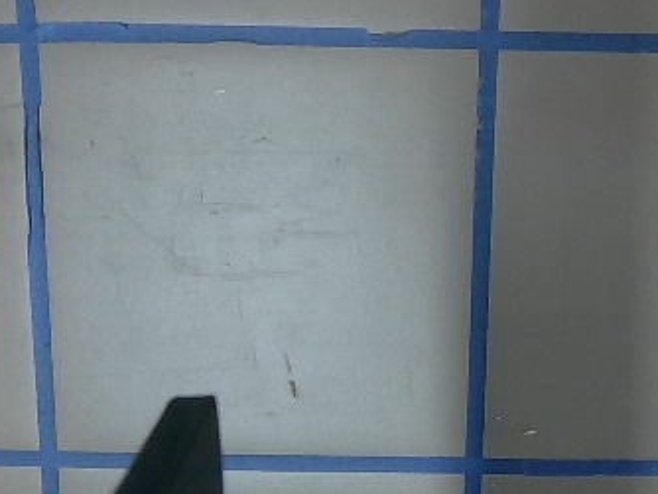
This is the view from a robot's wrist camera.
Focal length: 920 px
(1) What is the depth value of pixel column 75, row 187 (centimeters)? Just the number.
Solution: 50.5
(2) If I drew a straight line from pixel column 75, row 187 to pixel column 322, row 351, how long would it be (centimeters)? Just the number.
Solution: 15.8
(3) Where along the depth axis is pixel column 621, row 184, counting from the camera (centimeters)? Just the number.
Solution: 47.6
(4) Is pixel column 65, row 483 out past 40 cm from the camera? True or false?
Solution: true
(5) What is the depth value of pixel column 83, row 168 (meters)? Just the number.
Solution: 0.502
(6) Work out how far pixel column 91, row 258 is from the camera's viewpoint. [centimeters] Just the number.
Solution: 51.3
